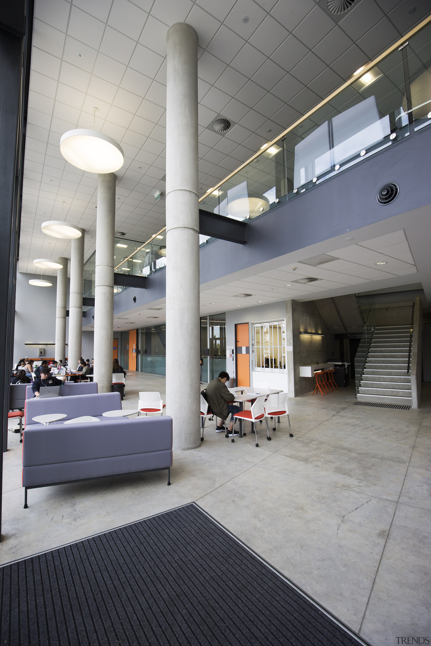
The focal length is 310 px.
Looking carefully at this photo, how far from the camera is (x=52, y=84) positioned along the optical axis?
6094 mm

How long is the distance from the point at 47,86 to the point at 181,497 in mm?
7807

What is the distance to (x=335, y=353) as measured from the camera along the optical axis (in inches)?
599

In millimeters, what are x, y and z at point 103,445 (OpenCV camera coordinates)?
(-1286, 1416, 3539)

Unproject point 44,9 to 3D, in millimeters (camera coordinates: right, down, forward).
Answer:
(-2650, -4870, 4773)

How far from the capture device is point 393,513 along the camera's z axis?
3170mm

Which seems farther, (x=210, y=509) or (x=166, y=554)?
(x=210, y=509)

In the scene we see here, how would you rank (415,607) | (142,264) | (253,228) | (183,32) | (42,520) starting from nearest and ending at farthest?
(415,607), (42,520), (183,32), (253,228), (142,264)

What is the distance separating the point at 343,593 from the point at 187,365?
3394 millimetres

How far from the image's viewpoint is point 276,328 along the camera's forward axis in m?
12.0

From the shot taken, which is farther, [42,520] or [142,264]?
[142,264]

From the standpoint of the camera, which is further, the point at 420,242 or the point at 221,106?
the point at 221,106

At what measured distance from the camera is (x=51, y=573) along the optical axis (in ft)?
7.55

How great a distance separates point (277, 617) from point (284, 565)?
1.63 ft

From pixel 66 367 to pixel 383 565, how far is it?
16.3m

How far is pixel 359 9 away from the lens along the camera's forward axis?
16.7 ft

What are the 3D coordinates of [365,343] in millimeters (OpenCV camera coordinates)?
(5804, 789, 11859)

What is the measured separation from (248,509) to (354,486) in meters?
1.48

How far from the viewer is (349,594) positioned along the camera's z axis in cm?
210

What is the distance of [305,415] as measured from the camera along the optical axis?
26.3 feet

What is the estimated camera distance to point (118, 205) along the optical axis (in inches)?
441

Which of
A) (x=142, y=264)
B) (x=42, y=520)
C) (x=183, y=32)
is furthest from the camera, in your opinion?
(x=142, y=264)

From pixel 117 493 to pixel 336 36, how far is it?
8.05 meters
